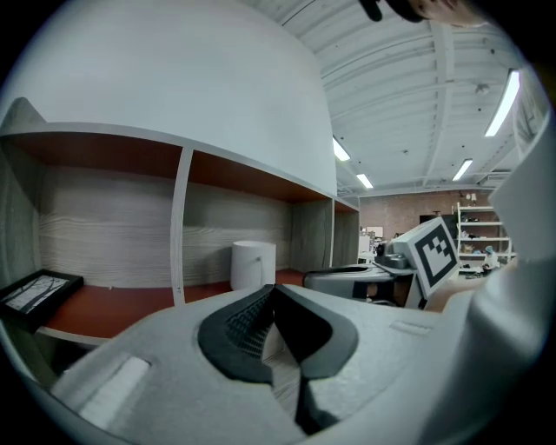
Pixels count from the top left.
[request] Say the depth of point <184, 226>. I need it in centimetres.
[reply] 21.8 centimetres
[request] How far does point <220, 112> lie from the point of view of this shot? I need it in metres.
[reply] 0.251 metres
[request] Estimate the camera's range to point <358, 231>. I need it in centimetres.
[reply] 47.0 centimetres
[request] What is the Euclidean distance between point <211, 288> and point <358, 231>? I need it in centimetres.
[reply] 51.9 centimetres
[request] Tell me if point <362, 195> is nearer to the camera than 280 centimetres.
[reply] no
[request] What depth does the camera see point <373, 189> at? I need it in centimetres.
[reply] 402.9 centimetres
